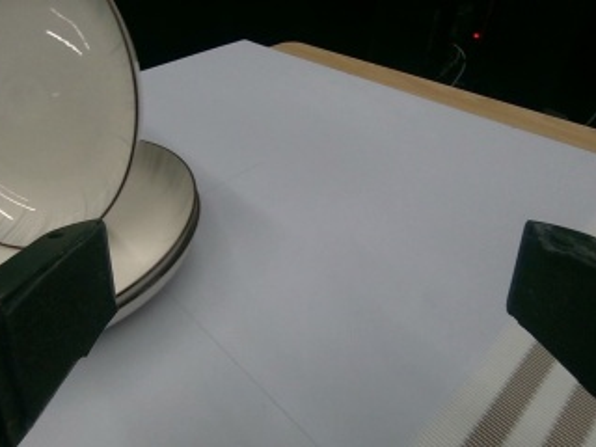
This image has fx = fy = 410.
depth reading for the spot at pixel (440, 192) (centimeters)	31.4
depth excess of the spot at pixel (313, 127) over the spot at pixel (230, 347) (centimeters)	18.6
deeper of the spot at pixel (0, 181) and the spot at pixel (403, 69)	spot at pixel (403, 69)
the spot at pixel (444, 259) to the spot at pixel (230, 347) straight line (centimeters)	14.3
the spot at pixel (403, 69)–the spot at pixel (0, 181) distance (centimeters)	153.6
